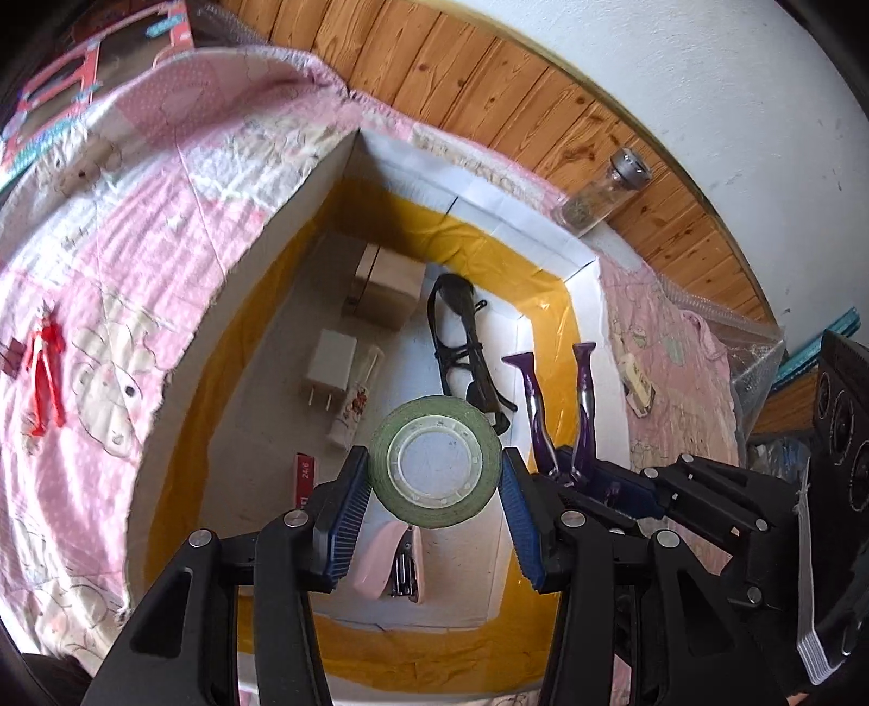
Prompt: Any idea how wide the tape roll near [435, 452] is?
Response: Somewhere near 46 millimetres.

